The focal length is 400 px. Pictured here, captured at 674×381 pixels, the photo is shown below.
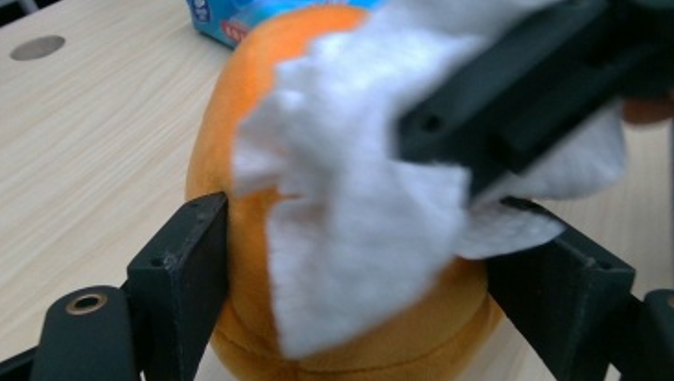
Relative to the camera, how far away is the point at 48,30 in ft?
1.32

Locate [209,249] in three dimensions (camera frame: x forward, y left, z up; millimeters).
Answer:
(77, 25, -12)

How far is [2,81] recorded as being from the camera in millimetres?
337

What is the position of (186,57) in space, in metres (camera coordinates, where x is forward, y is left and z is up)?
(0.346, 0.132, 0.116)

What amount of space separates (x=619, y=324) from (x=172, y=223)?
0.08 metres

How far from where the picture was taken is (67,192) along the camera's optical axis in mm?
241

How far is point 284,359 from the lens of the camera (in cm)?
8.4

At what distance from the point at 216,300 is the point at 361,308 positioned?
33 mm

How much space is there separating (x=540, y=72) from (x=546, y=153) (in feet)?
0.04

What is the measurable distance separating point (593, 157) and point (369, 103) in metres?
0.04

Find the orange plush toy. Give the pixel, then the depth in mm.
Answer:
[378,367], 83 mm

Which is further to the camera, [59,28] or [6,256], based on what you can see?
[59,28]

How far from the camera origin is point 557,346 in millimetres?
73

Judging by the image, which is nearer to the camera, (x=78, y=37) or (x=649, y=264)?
(x=649, y=264)

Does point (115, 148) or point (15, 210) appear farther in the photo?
point (115, 148)

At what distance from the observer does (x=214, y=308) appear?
0.08 metres

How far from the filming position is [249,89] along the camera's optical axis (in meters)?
0.09

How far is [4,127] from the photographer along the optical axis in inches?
11.45
